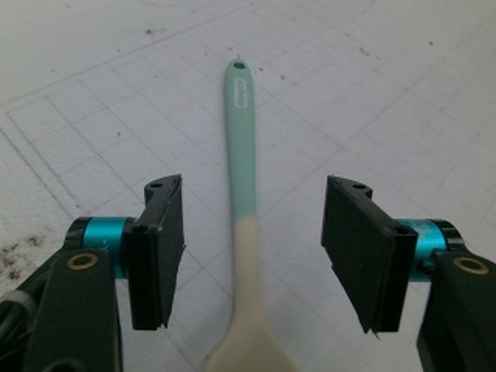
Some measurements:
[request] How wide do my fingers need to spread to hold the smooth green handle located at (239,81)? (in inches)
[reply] I'd say 0.5 in.
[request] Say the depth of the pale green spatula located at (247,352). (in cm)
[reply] Estimated at 11.4 cm.
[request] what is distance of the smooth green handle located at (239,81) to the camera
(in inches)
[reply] The depth is 7.5 in.
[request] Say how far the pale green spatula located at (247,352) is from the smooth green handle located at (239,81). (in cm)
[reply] It's about 13.9 cm.
